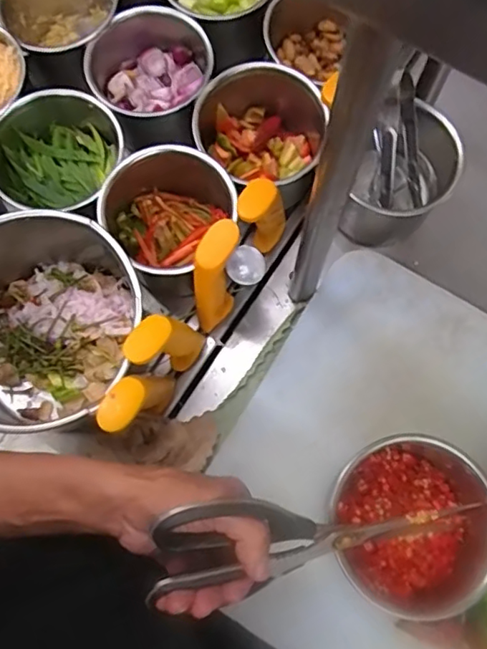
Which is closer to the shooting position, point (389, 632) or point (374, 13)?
point (374, 13)

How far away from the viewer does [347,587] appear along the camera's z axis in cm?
46.4

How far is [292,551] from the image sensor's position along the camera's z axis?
38.5cm

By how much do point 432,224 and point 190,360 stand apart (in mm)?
281

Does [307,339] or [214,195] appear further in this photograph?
[214,195]

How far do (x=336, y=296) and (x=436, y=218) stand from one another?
140 millimetres

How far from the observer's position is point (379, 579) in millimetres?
433

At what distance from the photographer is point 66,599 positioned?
31.5 cm

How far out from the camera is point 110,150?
1.845 feet

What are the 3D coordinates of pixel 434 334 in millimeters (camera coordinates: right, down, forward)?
(177, 9, 523)

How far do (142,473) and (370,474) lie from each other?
0.645 ft

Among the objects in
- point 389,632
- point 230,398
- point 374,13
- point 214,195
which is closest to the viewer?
point 374,13

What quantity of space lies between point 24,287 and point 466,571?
1.506ft

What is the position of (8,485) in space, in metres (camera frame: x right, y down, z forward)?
(-0.153, 0.104, 0.368)

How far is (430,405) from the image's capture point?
0.511 meters

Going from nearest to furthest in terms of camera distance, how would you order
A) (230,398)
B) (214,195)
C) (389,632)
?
(389,632) < (230,398) < (214,195)

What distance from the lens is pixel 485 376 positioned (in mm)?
512

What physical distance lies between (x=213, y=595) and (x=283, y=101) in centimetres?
46.1

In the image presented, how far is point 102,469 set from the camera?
36.9cm

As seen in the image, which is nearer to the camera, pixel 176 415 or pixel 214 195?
pixel 176 415

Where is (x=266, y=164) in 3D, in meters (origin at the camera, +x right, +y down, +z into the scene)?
(0.022, -0.154, 0.544)

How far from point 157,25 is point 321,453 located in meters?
0.440

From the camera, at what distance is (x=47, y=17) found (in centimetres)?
61.7
